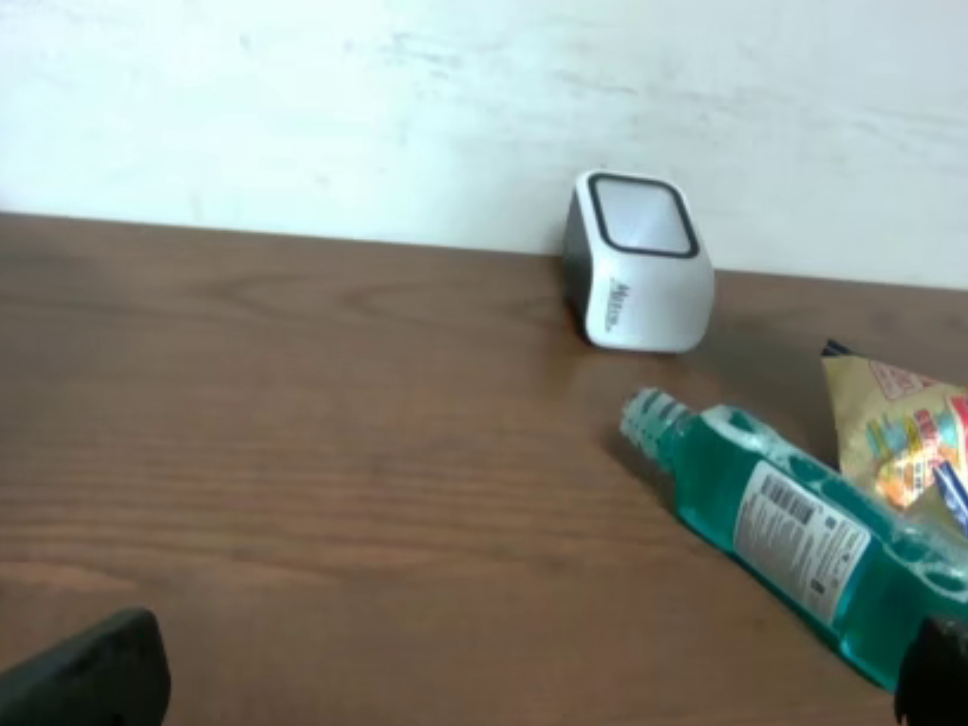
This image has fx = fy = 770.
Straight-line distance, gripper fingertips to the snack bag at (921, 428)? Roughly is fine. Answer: From the end effector fingertips to the snack bag at (921, 428) it is 14 inches.
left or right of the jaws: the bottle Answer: In the photo, the bottle is found to the right of the gripper.
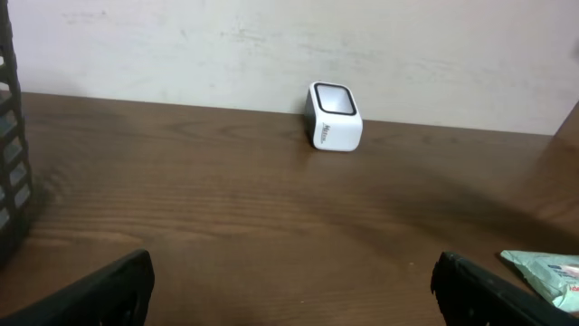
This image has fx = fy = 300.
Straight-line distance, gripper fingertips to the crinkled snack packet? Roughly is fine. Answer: From the end effector fingertips to the crinkled snack packet it is 15 inches.
